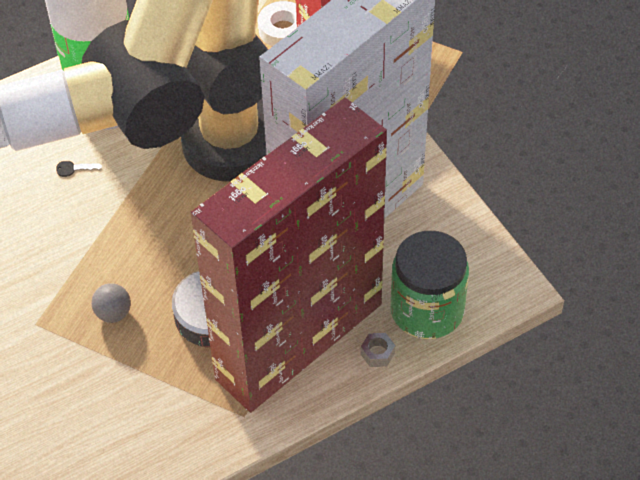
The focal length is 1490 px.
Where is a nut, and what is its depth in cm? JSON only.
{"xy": [377, 341], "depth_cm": 160.3}
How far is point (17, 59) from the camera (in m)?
2.853
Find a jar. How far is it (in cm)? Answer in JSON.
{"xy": [429, 284], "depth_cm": 153.4}
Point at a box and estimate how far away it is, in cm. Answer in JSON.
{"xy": [293, 252], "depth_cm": 140.7}
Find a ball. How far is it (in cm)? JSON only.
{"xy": [111, 303], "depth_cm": 160.0}
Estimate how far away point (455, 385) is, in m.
2.427
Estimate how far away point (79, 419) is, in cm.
156.4
